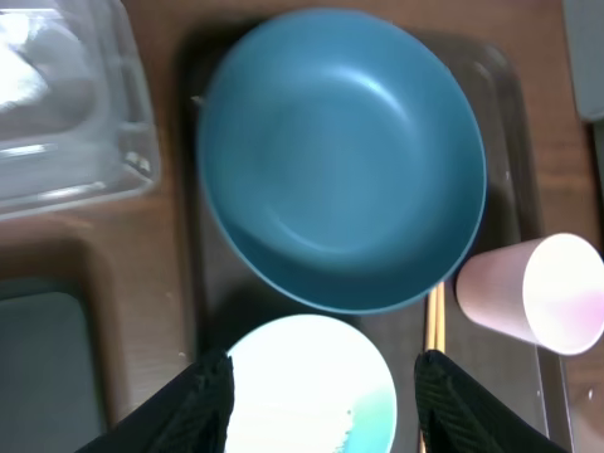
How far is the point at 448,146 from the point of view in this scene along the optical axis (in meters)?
0.30

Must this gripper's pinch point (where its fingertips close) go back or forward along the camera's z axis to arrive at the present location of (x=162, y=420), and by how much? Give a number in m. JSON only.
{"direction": "back", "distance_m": 0.032}

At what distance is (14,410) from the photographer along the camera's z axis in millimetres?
237

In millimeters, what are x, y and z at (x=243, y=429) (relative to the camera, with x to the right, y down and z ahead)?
(-37, 131, 263)

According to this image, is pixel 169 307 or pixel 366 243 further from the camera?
pixel 366 243

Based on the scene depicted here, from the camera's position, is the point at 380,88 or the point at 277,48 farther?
the point at 380,88

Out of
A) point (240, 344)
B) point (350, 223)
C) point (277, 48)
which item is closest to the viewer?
point (240, 344)

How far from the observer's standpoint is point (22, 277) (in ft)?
0.81

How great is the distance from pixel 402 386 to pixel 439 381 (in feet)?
0.83

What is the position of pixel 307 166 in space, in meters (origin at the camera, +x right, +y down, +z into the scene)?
(0.005, -0.044, 0.302)

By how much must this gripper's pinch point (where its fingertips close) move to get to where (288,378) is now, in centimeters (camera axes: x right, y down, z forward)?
(-1.3, 6.7, 17.8)

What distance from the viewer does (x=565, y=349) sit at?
0.828 feet

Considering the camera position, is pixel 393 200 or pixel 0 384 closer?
pixel 0 384

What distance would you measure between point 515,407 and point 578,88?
0.31m

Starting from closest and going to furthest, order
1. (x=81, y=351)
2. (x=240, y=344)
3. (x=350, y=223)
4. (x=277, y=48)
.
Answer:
(x=240, y=344) → (x=81, y=351) → (x=277, y=48) → (x=350, y=223)

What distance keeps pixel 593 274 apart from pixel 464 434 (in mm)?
266

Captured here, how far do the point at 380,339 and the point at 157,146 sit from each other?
0.21 metres

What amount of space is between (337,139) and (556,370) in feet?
0.92

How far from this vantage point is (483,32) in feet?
1.22

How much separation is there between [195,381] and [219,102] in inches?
8.21

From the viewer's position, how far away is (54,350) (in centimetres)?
24.7

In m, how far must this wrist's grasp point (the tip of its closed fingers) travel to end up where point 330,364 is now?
0.19

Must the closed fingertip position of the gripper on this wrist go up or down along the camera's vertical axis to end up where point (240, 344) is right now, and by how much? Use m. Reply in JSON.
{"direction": "down", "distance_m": 0.032}

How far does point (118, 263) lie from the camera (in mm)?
265

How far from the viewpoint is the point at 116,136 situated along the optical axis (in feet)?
0.89

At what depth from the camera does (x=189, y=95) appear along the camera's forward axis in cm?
28.8

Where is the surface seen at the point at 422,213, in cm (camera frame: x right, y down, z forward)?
(9.3, -1.0, 31.1)
